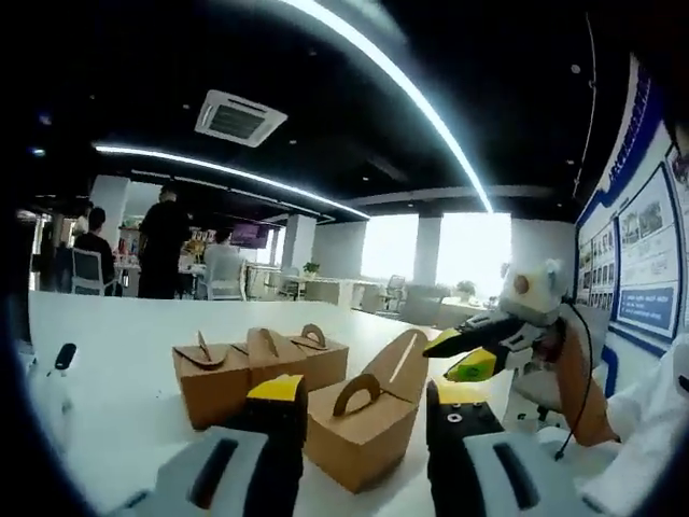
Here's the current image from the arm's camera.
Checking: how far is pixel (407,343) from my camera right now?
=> 0.29 m
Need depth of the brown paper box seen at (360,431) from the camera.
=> 0.17 m
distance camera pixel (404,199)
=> 4.39 m
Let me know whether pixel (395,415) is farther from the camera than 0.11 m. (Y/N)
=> Y
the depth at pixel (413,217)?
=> 5.00 m
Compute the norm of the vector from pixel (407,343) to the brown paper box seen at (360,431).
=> 0.15 m
